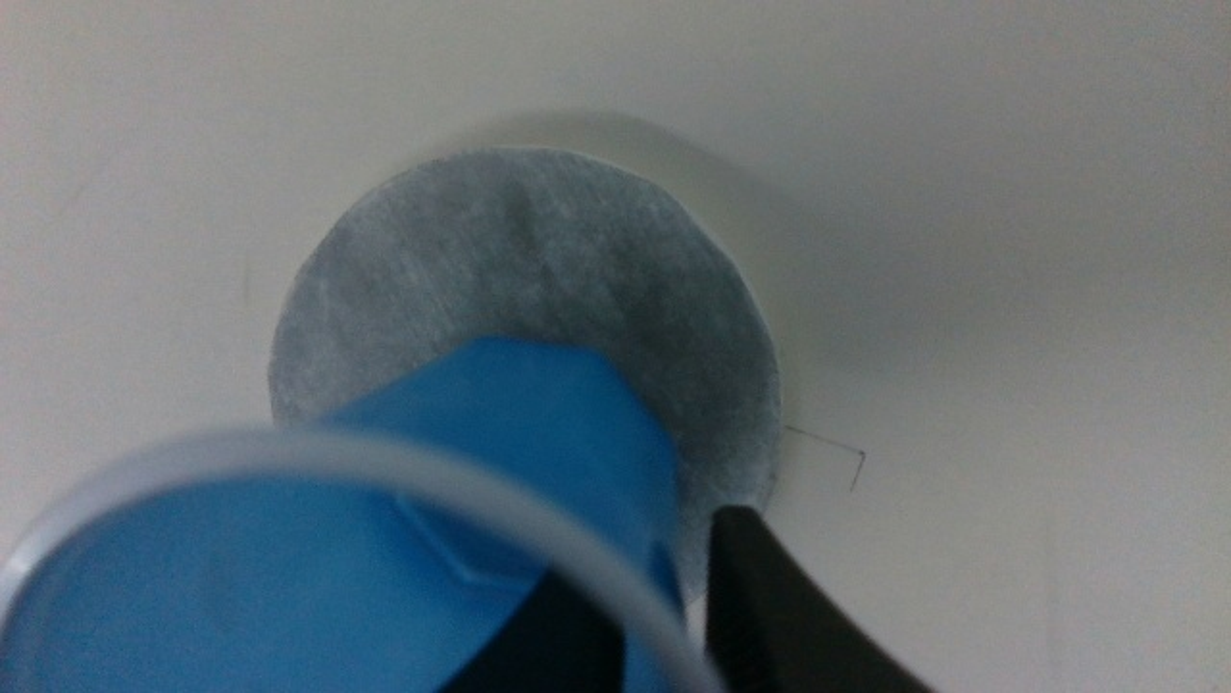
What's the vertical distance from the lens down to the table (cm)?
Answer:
About 15.0cm
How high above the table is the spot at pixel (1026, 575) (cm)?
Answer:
About 0.0cm
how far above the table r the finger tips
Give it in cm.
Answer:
About 3.5cm
